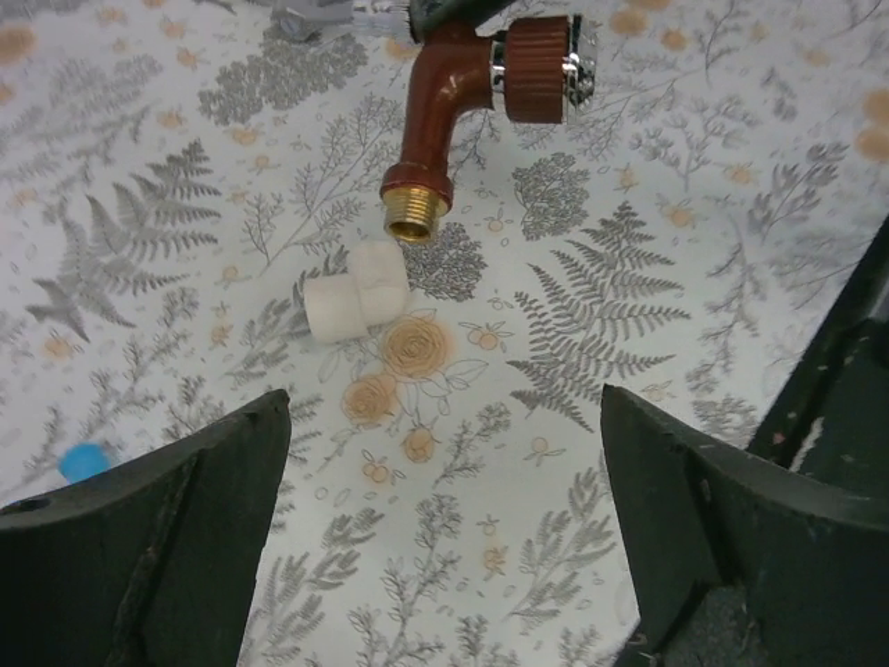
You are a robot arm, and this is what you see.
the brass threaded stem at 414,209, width About 0.021 m.
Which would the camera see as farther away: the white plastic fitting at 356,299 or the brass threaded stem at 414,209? The white plastic fitting.
